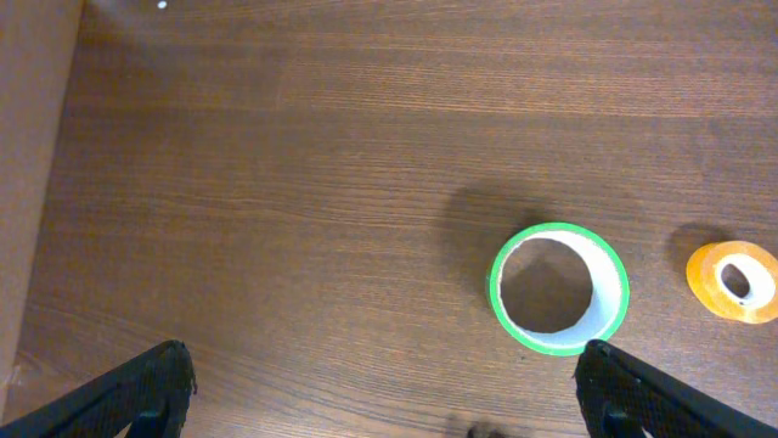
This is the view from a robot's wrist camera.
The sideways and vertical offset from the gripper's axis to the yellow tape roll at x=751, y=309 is 252 millimeters to the right and 103 millimeters down.
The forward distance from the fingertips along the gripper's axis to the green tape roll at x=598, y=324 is 140 millimeters.
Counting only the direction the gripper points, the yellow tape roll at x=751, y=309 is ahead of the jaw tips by 146 millimeters.
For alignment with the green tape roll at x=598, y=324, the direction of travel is right.
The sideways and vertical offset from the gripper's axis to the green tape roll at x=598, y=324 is 144 millimeters to the right and 110 millimeters down.
